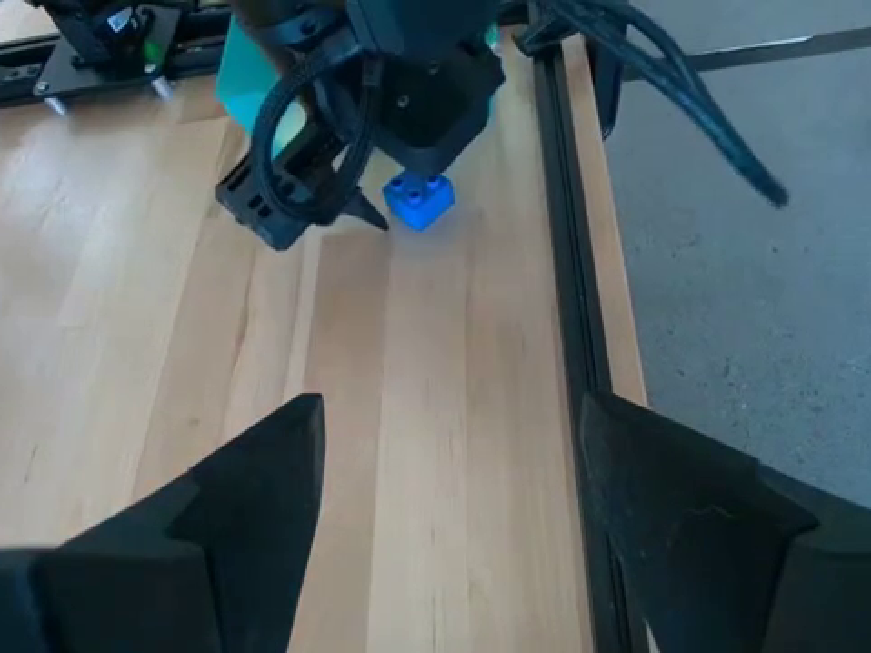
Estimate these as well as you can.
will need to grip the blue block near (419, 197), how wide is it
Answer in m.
That'd be about 0.036 m.
